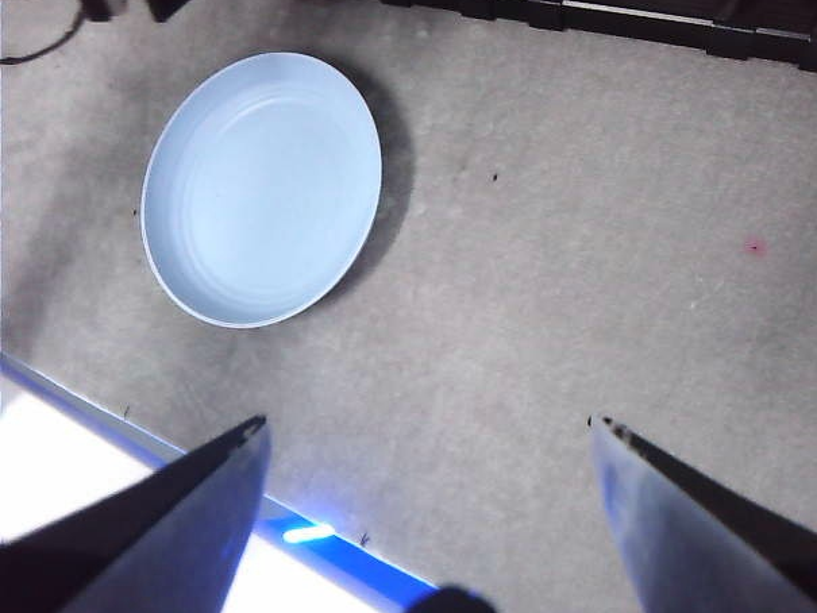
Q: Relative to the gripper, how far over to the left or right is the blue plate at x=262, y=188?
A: About 0.133 m left.
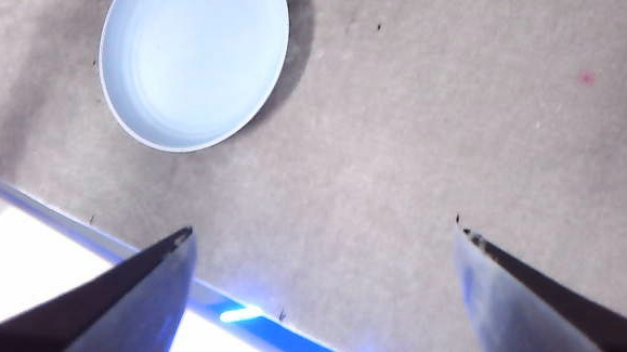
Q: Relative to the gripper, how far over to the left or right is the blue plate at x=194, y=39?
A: About 0.131 m left.
